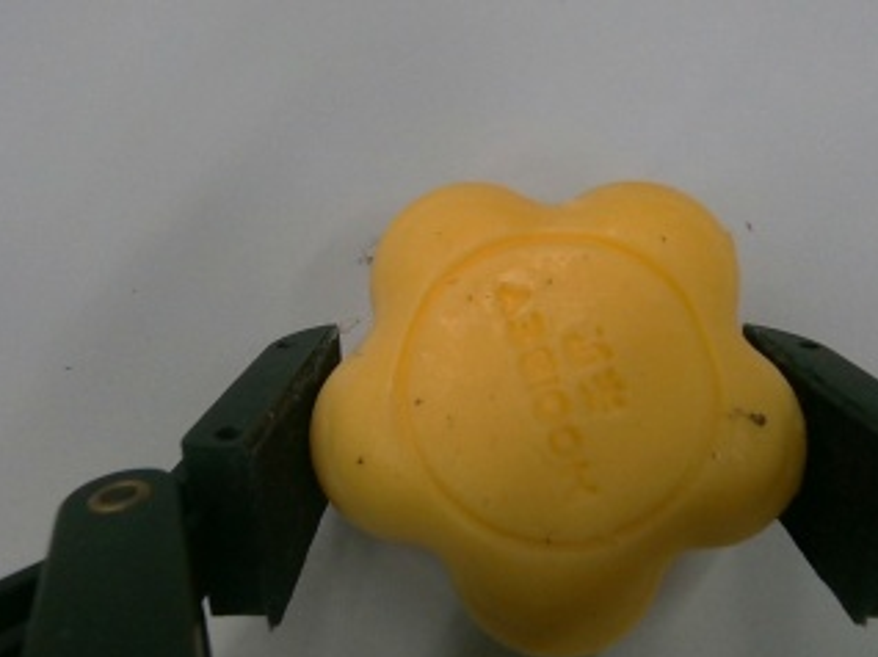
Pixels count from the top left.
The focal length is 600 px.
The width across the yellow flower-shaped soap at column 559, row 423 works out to 5 cm.
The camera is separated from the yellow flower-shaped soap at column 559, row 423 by 6 cm.
